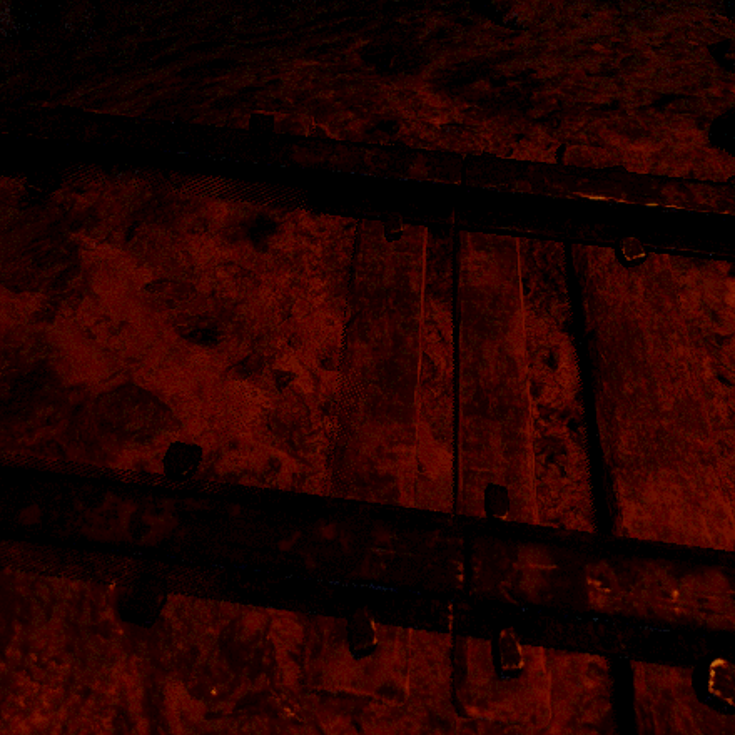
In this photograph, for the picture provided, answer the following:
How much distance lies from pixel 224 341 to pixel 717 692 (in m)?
0.84

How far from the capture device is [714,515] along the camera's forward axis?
894 mm

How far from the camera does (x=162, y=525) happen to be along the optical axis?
71 cm

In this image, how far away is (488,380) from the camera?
3.13 ft

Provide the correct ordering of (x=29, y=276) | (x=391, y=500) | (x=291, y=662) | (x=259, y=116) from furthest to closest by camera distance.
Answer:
(x=259, y=116)
(x=29, y=276)
(x=391, y=500)
(x=291, y=662)

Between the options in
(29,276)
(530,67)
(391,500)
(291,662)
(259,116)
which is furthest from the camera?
(530,67)

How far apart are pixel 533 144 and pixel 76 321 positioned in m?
1.07

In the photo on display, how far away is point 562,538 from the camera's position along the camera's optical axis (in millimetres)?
838

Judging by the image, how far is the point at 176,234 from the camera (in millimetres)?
1009

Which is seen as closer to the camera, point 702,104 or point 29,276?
point 29,276

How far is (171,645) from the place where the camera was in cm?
73

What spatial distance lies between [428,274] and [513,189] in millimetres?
230

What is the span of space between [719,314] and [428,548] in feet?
2.66

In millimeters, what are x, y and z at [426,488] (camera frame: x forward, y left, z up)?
(890, -91, -189)

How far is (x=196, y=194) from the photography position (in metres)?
1.05

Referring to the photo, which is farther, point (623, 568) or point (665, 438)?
point (665, 438)

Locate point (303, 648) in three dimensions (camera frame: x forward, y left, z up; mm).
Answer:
(754, 90, -373)

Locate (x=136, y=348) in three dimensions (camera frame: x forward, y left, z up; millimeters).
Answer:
(886, 397, 36)

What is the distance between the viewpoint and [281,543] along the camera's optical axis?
72 cm

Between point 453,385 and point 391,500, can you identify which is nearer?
point 391,500

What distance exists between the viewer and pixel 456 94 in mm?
1366

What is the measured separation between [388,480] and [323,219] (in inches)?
21.4

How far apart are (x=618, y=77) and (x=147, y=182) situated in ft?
4.35
